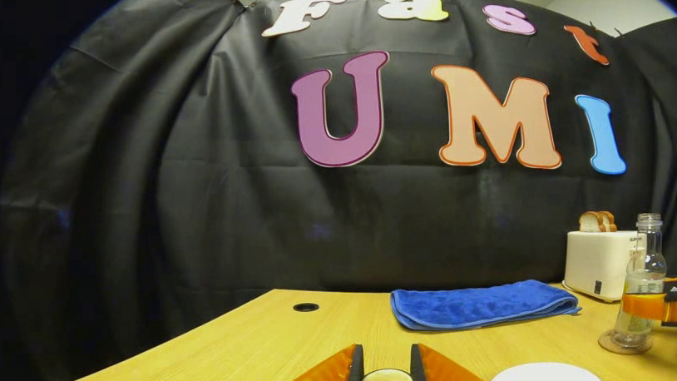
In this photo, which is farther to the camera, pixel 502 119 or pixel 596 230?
pixel 502 119

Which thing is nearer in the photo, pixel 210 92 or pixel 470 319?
pixel 470 319

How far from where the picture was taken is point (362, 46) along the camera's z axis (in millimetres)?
699

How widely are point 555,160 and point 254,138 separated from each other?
806 millimetres

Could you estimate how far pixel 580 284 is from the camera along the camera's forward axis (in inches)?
14.53

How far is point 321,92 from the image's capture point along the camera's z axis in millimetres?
688

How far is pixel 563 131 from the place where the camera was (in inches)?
20.77

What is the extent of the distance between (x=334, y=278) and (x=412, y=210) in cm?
26.4

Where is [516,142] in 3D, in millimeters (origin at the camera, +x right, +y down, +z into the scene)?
(438, -159, 558)

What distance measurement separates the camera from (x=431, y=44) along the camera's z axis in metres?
0.654

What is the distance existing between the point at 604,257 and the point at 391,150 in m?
0.552

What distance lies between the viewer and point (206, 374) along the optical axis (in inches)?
7.82

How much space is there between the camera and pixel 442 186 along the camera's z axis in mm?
589

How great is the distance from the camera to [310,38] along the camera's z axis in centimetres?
74.7

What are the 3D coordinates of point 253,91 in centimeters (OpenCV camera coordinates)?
(-26.0, -33.6, 71.7)

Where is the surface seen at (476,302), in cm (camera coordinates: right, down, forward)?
(24.0, 21.9, 38.1)

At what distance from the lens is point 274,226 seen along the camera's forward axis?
664 mm

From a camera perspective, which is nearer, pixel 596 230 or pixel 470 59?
pixel 596 230

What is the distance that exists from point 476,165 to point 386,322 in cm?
45.4

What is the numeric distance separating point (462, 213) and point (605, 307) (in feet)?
1.337

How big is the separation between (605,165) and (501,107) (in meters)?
0.374
